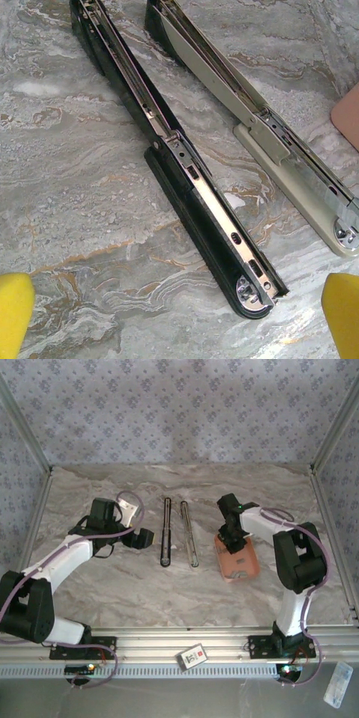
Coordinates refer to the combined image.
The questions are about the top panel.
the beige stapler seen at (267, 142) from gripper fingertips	0.186 metres
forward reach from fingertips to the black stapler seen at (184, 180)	0.120 metres
